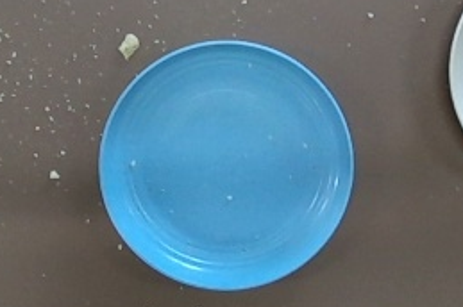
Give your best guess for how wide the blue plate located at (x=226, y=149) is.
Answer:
Approximately 19.7 centimeters
